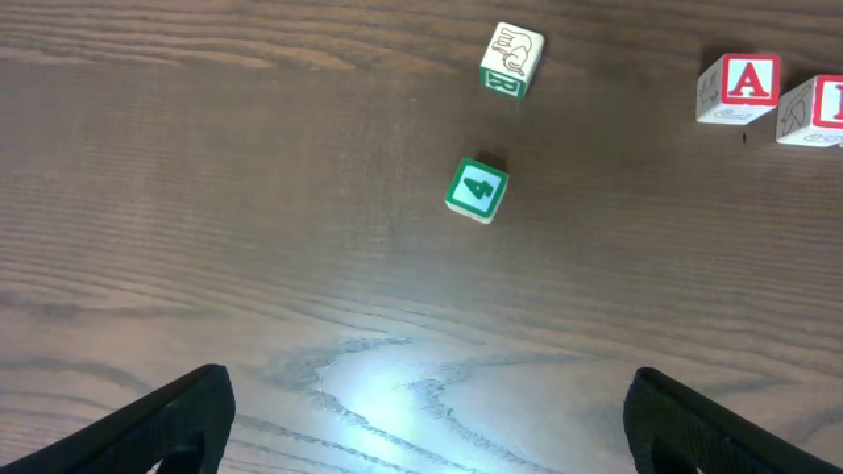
Suppose a tracker confused the two and placed the red-marked cube located at [739, 83] at the green block located at [502, 83]'s location. In the image, is its error toward the left or right?
Left
Sweeping upward from the bottom border of the picture, would the green-marked cube located at [478, 186] be reached before the red-marked cube located at [739, 83]?
Yes
If a caption for this image read 'the green-marked cube located at [478, 186] is on the left, the red-marked cube located at [739, 83] is on the right', would the caption contain an error?
No
